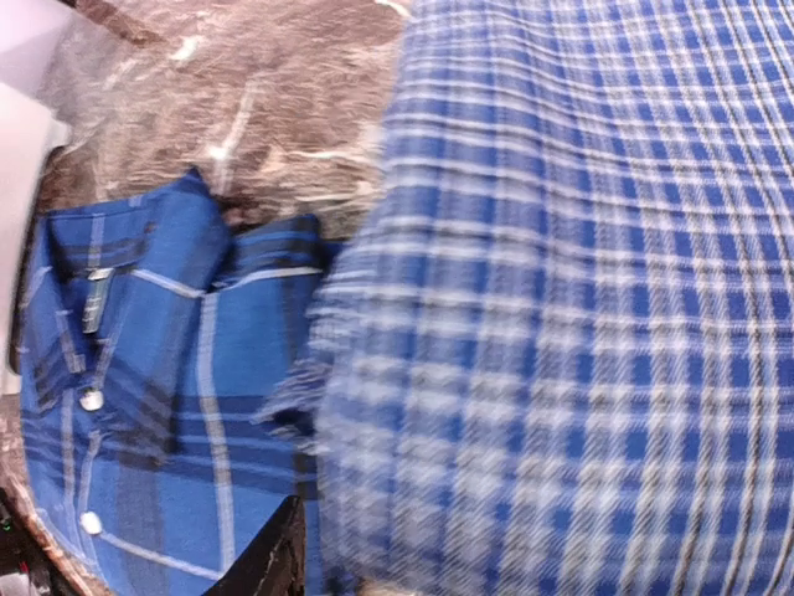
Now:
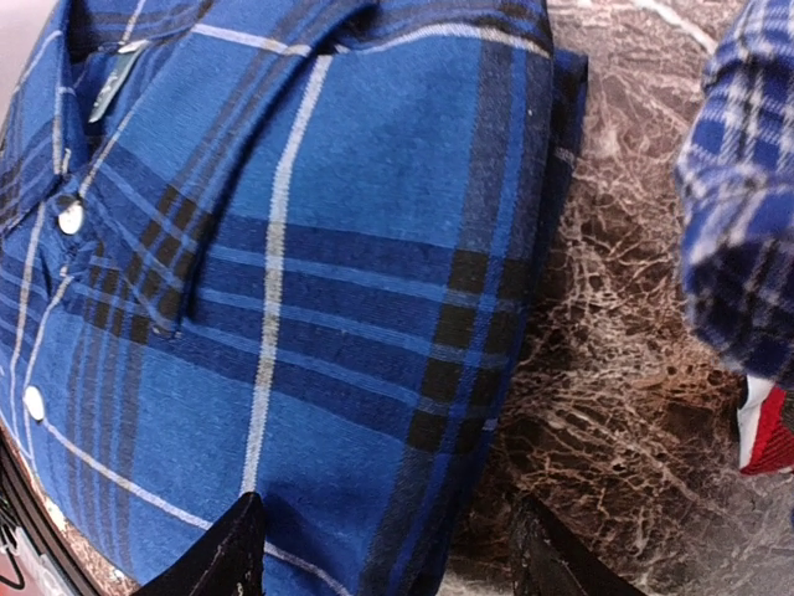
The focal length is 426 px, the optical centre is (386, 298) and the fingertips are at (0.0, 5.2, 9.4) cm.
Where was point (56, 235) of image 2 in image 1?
[81, 411]
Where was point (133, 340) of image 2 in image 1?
[148, 471]
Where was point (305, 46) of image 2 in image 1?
[198, 290]
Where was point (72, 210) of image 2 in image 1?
[88, 395]
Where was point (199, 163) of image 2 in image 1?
[160, 366]
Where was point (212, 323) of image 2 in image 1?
[189, 454]
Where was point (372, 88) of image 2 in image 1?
[234, 316]
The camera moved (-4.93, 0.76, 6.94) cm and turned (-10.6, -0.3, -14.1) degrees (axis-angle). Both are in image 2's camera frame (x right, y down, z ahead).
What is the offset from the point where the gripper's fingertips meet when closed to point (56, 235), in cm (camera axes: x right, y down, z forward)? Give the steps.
In image 1: (81, 411)
Lens distortion: too large to triangulate
Depth by eye ≈ 11.8 cm
Right of the camera ≈ -11.7 cm
Down from the camera ≈ -2.2 cm
Offset = (right, down, depth) - fingertips = (-11.7, -2.2, 11.8) - (0.0, 5.2, 9.4) = (-11.7, -7.4, 2.4) cm
Between the fingers? no
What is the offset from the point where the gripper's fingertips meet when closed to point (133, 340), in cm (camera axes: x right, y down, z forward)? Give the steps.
In image 1: (148, 471)
Lens distortion: too large to triangulate
Depth by eye ≈ 10.0 cm
Right of the camera ≈ -6.8 cm
Down from the camera ≈ 1.1 cm
Offset = (right, down, depth) - fingertips = (-6.8, 1.1, 10.0) - (0.0, 5.2, 9.4) = (-6.8, -4.1, 0.6) cm
Between the fingers? no
